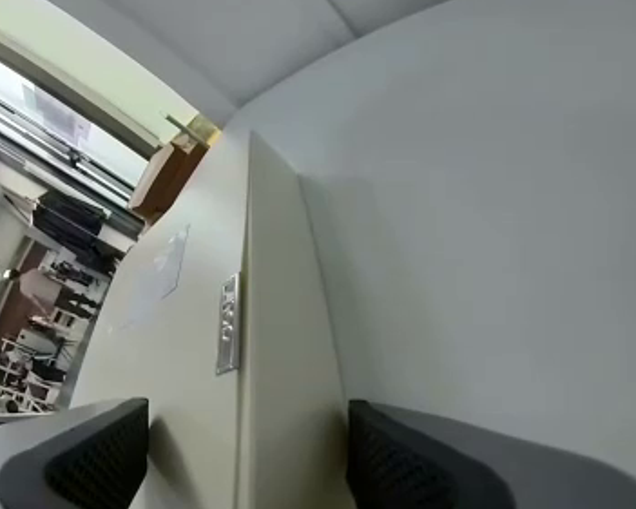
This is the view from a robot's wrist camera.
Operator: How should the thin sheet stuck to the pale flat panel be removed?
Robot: Peel it slowly from one corner so that it doesn't tear.
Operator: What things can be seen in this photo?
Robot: Pale panel, metal fitting, thin sheet, brown box, dark clothes, gripper fingers
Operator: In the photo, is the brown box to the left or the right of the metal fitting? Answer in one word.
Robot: Left
Operator: i need the depth for pixel (388,386)
Robot: 11.0 cm.
Operator: How far does the camera sit from pixel (346,133)?
Robot: 23.0 cm.
